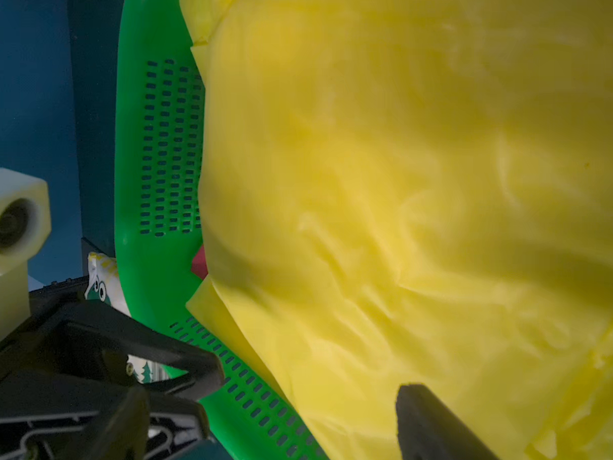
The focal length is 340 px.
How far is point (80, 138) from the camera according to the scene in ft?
1.778

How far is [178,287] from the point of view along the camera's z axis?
0.273 m

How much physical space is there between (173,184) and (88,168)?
0.378m

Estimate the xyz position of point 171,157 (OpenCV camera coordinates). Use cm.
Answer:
(-10.8, -5.4, 25.7)

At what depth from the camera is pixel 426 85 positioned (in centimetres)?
10.6

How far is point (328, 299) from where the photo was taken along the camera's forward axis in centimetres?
14.4

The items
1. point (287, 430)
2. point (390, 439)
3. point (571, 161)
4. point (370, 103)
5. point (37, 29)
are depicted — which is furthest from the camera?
point (37, 29)

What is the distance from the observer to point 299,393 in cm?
16.3

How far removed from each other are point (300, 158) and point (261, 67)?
0.036 meters

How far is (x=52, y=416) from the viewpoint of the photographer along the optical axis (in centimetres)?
11.4

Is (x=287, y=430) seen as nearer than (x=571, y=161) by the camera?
No

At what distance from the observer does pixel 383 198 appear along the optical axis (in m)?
0.124

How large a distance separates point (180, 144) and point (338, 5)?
0.184 meters

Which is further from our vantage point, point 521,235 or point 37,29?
point 37,29

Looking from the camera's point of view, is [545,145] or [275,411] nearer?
[545,145]

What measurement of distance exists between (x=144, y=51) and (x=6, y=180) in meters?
0.145

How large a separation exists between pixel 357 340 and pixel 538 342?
57mm

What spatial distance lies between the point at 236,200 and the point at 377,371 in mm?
90

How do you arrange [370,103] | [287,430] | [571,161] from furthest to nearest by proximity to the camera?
[287,430], [370,103], [571,161]

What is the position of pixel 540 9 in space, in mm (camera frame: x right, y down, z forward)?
(55, -49, 89)

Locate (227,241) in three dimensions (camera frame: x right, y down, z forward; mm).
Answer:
(-41, 5, 171)

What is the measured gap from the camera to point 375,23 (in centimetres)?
10.8

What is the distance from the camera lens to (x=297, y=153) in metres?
0.133
